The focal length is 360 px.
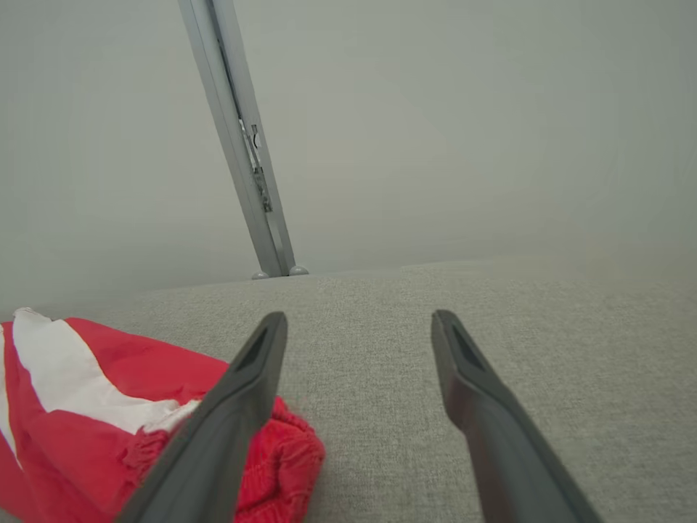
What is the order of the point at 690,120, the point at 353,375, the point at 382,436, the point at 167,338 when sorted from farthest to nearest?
the point at 690,120
the point at 167,338
the point at 353,375
the point at 382,436

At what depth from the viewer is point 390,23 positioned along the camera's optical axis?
0.523 m

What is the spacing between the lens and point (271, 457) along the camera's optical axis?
0.127 metres

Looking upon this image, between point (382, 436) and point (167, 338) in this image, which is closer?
point (382, 436)

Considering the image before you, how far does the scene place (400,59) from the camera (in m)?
0.540

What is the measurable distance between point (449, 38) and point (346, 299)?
42.5 cm

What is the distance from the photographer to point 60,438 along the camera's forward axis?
0.168 metres

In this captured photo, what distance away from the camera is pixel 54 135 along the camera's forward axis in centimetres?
62.3

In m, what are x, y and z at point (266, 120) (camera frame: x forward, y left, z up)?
(0.598, 0.133, 0.227)

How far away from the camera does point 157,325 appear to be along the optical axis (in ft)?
1.083

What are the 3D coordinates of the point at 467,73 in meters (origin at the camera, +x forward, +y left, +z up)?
(0.538, -0.172, 0.274)

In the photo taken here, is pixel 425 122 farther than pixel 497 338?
Yes

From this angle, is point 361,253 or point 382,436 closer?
point 382,436

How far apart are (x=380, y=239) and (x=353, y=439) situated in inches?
19.90

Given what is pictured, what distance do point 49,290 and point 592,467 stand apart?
0.991m

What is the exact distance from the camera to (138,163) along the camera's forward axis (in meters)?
0.634

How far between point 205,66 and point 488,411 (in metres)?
0.642

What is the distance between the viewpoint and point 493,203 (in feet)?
2.022

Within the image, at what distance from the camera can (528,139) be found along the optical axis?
0.566m

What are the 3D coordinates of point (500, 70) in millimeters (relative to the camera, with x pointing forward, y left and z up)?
(532, -219, 276)

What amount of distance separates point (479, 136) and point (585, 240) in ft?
0.888

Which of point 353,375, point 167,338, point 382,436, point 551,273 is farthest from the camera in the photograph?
point 551,273

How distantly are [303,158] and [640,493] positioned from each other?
0.586m
